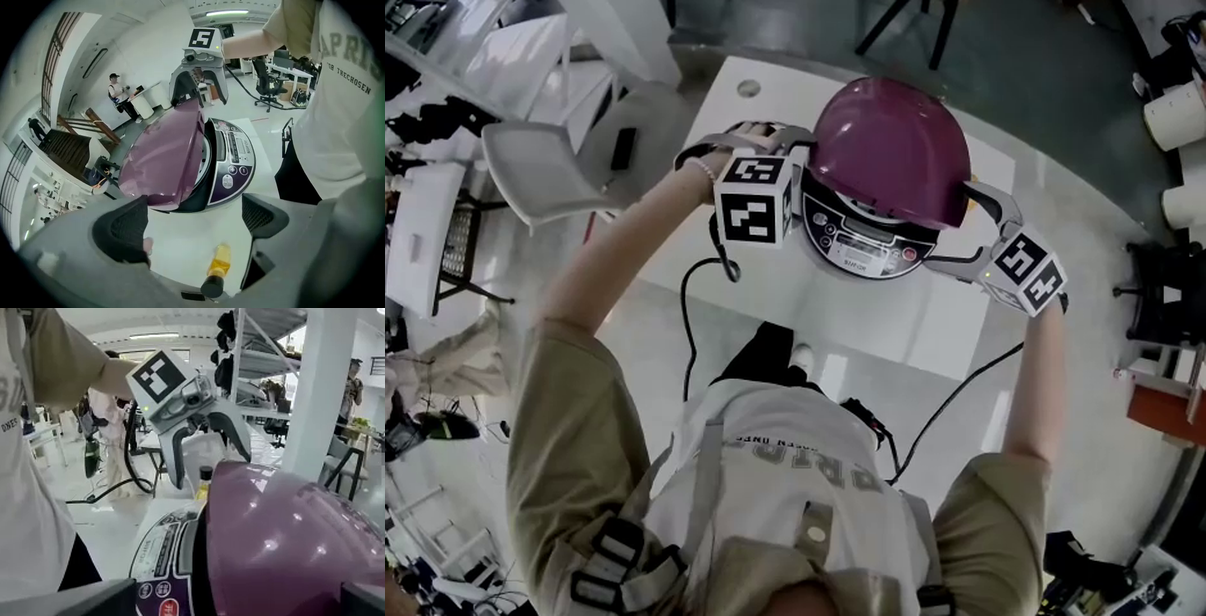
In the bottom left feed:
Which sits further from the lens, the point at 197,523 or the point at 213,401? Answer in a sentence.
That would be the point at 213,401.
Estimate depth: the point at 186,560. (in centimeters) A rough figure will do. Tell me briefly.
Maybe 16 cm.
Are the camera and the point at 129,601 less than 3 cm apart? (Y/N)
N.
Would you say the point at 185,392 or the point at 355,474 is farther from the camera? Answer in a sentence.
The point at 355,474 is further away.
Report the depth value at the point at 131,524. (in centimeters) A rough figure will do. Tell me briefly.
169 cm, roughly.
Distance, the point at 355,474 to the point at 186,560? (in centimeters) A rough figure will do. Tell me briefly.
Somewhere around 139 cm.
